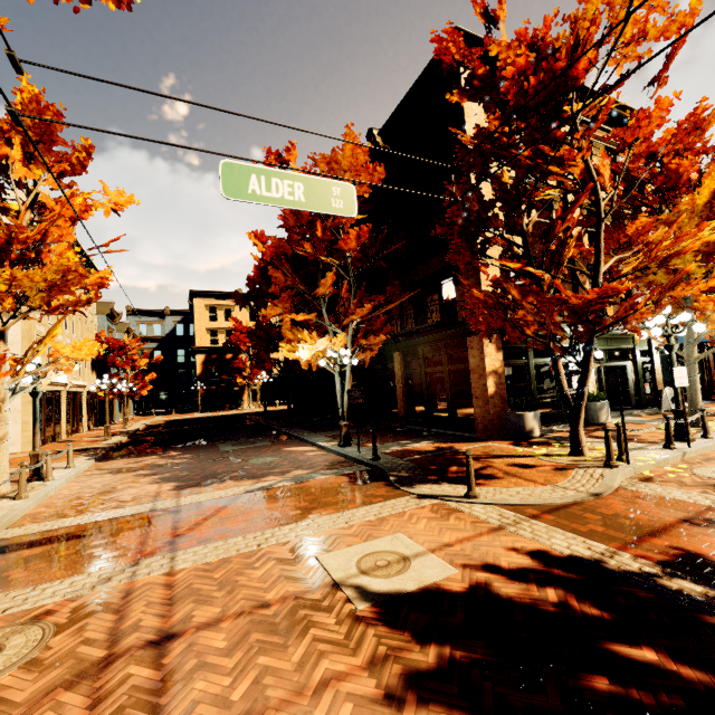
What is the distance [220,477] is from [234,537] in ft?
15.0

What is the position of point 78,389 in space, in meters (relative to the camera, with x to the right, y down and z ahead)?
(-20.06, 2.29, 25.73)

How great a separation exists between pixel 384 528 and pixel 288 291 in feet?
36.5

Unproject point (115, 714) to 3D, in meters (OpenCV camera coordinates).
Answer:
(-1.81, 2.67, 2.67)

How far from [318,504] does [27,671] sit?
4430 millimetres

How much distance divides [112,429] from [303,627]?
99.4 ft

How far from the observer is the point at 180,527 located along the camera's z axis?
20.7ft

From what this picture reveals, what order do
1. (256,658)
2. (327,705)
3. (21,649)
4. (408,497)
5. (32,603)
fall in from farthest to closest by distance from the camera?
1. (408,497)
2. (32,603)
3. (21,649)
4. (256,658)
5. (327,705)

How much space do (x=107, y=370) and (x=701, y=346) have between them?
43997 mm

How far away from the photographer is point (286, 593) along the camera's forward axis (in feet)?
13.4

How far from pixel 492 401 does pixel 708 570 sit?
26.3 feet

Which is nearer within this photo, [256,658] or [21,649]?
[256,658]

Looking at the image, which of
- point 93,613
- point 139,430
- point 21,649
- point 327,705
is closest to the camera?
point 327,705

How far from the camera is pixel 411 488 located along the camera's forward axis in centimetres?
746

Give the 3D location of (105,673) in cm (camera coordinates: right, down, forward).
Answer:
(-217, 272, 308)

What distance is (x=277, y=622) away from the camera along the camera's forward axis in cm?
358

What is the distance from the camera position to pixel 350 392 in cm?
1110

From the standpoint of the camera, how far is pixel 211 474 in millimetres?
10367

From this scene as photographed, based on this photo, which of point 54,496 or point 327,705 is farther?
point 54,496

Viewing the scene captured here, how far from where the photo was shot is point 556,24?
7504 mm

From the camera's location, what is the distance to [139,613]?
3891mm

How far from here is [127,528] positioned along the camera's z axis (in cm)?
644
